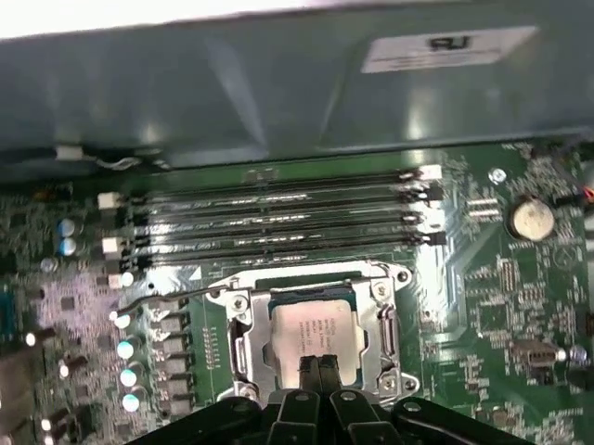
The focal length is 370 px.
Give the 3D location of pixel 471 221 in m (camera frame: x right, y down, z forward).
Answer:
(0.090, -0.003, 0.186)

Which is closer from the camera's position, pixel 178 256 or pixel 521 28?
pixel 521 28

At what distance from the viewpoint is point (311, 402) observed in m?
0.11

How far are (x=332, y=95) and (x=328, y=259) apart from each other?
100 millimetres

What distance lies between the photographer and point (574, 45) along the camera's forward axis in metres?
0.08

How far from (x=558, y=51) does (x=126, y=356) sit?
0.20m

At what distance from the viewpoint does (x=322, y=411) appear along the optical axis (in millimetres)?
109

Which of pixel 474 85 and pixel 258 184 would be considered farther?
pixel 258 184

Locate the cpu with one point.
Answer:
[311, 330]

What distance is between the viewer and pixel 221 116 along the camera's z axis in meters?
0.11

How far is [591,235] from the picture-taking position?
0.663 feet

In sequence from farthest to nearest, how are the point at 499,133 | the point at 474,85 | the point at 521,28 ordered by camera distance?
the point at 499,133 → the point at 474,85 → the point at 521,28

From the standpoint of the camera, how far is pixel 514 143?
0.607 ft

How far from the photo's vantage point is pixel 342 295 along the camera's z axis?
0.18 meters

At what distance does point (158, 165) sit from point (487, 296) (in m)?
0.18

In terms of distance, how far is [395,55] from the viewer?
0.07 meters

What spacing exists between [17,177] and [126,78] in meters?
0.13

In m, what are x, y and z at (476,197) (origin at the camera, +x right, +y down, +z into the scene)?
(0.092, -0.015, 0.186)
